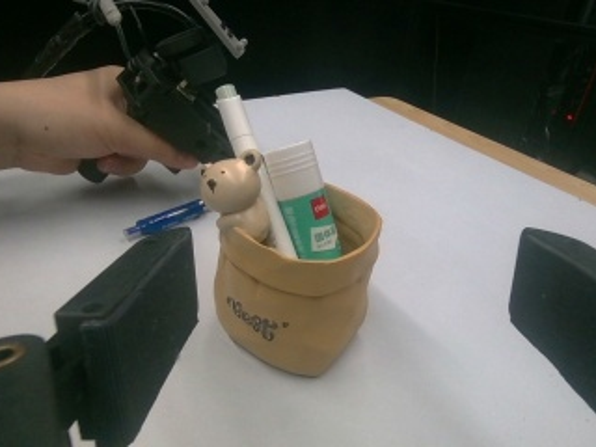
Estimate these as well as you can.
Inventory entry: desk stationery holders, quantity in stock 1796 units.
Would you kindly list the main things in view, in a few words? Holder, figurine, glue stick, pens, hand, grippers, table
Let me check the distance from the glue stick at <304, 200> to the pouch at <298, 297>. Answer in a sentence. The pouch at <298, 297> lies at a distance from the glue stick at <304, 200> of about 4.9 cm.
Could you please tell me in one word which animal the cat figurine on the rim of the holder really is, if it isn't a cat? Bear
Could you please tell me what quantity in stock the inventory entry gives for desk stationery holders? 1796 units
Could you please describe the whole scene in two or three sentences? A tan, sack-shaped holder stands on a white tabletop, with a small figurine on its rim and a green and white stick and a white pen inside. A blue pen lies on the table behind it, and a person's hand reaches in from the left near some black equipment. Dark gripper jaws frame the view on both sides.
